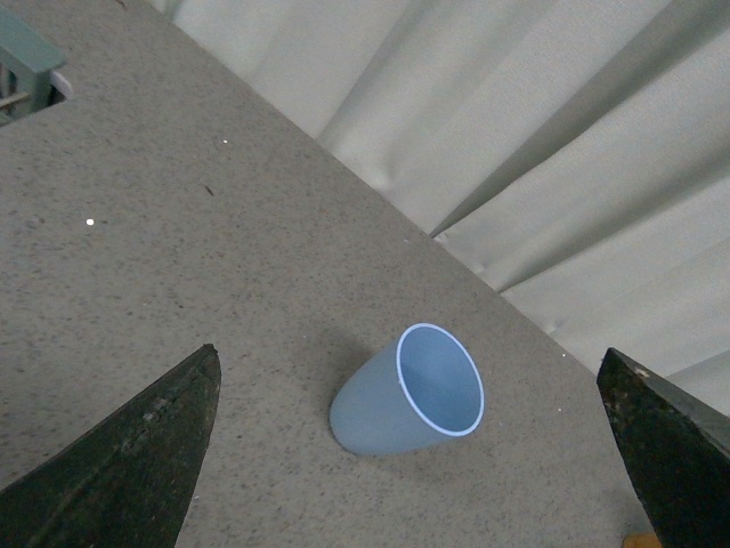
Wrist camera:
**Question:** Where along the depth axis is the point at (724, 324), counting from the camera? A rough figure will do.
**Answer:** 57 cm.

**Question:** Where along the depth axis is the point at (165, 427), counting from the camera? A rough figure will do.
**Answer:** 8 cm.

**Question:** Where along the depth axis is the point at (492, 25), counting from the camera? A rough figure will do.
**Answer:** 44 cm.

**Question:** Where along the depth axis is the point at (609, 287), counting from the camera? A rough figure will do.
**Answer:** 57 cm.

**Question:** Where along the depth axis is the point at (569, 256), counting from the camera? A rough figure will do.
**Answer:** 57 cm.

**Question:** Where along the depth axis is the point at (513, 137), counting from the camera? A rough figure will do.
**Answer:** 49 cm.

